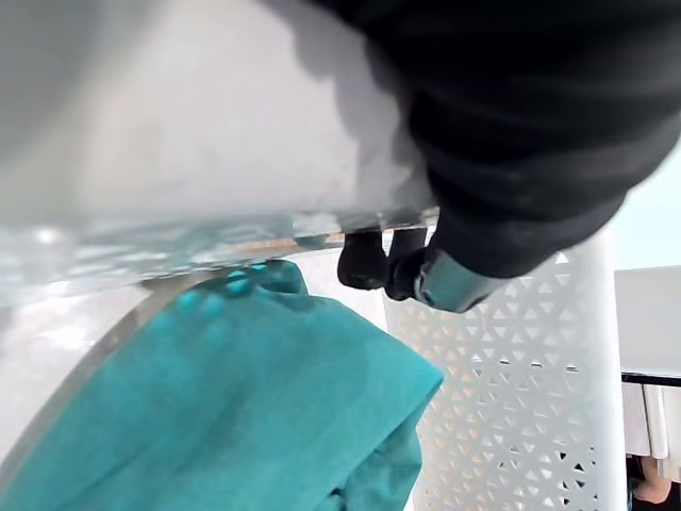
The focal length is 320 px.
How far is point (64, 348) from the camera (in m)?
0.12
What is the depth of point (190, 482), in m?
0.12
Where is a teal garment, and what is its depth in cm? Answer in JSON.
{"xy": [214, 405], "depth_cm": 12.8}
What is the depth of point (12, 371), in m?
0.11
